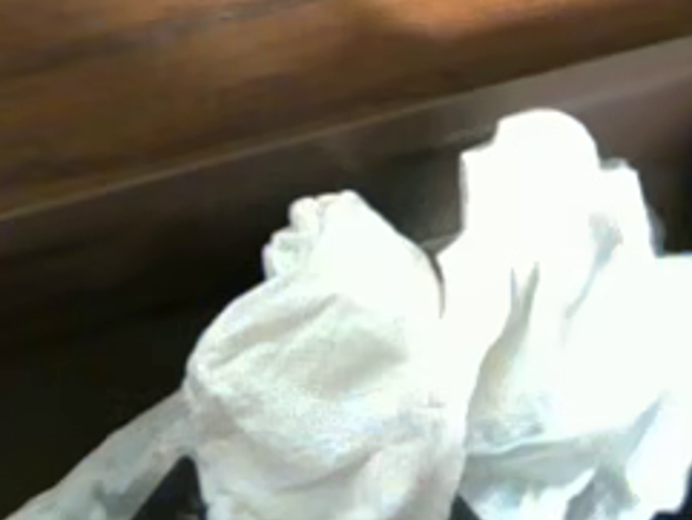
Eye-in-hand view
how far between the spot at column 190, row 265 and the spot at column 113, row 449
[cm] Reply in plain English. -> A straight line from the spot at column 190, row 265 to the spot at column 113, row 449 would be 2.3 centimeters long.
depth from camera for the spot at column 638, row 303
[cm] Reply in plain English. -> The spot at column 638, row 303 is at a depth of 10.0 centimeters.
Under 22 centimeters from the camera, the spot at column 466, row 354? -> yes
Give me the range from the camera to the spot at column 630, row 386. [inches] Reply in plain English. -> From the lens, the spot at column 630, row 386 is about 3.9 inches away.
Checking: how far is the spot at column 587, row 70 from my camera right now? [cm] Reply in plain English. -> Relative to the camera, the spot at column 587, row 70 sits at a depth of 12.1 centimeters.
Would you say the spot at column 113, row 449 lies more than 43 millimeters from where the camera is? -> yes
